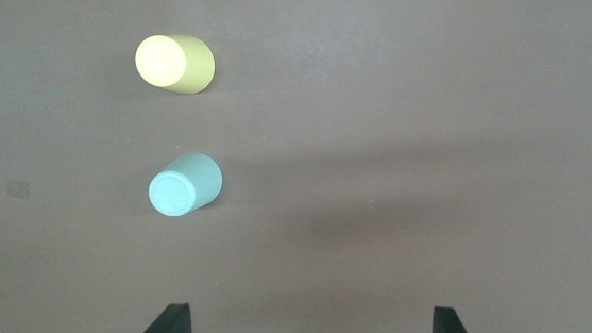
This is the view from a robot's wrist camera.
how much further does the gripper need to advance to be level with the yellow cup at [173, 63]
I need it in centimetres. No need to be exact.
32 cm forward.
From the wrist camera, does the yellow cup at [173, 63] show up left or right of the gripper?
Pretty sure it's left.
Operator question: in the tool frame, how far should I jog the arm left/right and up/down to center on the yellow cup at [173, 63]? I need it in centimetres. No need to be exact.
It's 18 cm left and 14 cm up in the gripper's frame.
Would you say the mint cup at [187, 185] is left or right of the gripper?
Left, judging by the image.
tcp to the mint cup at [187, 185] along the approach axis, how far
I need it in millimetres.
Around 323 mm to go.
